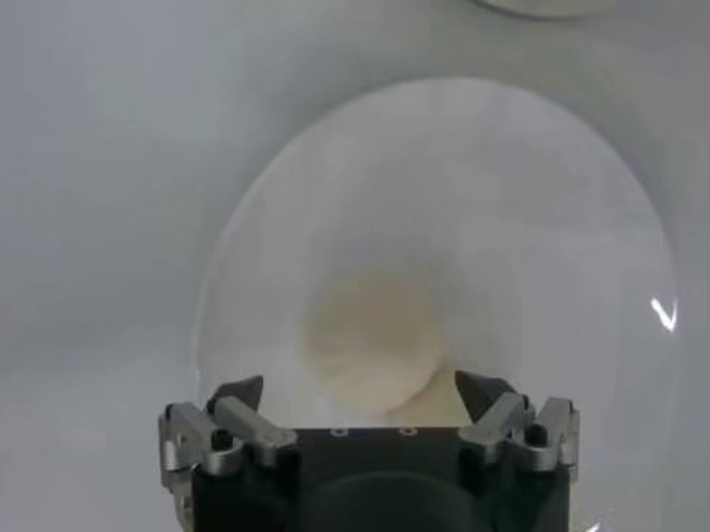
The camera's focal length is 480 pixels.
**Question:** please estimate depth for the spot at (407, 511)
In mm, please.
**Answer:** Approximately 126 mm

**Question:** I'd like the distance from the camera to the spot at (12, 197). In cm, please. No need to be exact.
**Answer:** Approximately 23 cm

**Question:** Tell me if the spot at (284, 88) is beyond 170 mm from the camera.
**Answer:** Yes

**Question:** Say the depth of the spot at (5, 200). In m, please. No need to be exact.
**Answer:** Approximately 0.23 m

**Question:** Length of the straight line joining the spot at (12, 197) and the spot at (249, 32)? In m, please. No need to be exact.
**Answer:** Approximately 0.15 m

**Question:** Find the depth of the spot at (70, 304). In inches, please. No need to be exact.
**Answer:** Approximately 10 in

